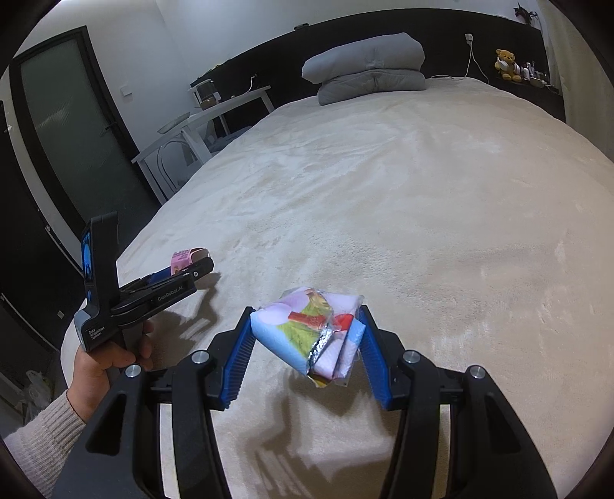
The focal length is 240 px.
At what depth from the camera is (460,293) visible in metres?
0.16

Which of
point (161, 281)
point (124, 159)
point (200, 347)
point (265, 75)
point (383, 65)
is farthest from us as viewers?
point (265, 75)

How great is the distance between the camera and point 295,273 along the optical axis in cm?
24.5

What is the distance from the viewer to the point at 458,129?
14.81 inches

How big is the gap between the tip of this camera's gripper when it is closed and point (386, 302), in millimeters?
86

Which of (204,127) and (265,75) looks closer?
(265,75)

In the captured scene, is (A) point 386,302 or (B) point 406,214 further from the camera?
(B) point 406,214

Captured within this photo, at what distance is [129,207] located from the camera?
1.20 meters

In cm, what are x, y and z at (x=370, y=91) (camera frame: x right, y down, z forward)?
(35.3, -86.0, 98.8)

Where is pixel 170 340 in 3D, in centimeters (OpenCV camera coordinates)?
(-15.5, 9.9, 23.1)

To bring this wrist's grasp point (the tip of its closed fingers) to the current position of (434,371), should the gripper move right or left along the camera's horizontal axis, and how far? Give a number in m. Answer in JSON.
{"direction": "right", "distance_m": 0.043}

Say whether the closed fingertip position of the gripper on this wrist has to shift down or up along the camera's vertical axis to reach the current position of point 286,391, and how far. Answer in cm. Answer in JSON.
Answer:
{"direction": "down", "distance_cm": 6.4}

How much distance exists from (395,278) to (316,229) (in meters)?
0.12

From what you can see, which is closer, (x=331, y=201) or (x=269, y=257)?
(x=269, y=257)

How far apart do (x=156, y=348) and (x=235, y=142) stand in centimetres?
100.3

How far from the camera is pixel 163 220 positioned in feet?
1.82

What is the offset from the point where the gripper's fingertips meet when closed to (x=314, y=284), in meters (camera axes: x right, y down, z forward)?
(0.009, -0.008, 0.097)

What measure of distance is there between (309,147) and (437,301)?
1.608 feet

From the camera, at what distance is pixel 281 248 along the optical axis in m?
0.28

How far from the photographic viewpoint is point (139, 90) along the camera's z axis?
1095 millimetres

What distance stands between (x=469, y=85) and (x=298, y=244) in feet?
4.51

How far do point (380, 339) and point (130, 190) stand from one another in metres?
1.67

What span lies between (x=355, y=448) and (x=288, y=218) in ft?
0.90

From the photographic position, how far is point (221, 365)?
74 mm

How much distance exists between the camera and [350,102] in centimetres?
91.2

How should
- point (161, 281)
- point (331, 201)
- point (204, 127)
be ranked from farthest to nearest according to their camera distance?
point (204, 127), point (331, 201), point (161, 281)

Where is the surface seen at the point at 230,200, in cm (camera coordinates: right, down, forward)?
(-14.7, -10.9, 44.7)
